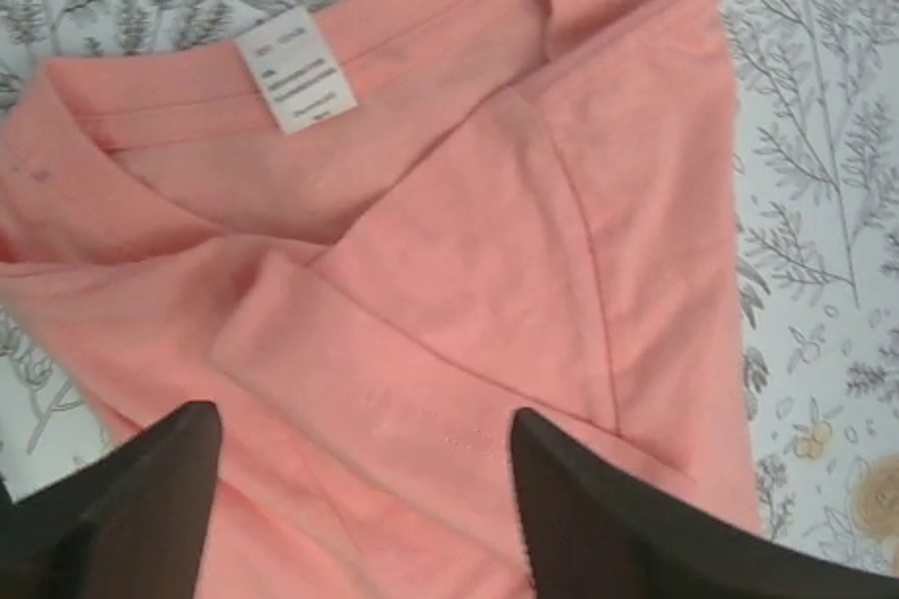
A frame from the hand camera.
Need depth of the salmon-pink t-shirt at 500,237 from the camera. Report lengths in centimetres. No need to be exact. 27
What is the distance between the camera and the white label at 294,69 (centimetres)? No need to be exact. 24
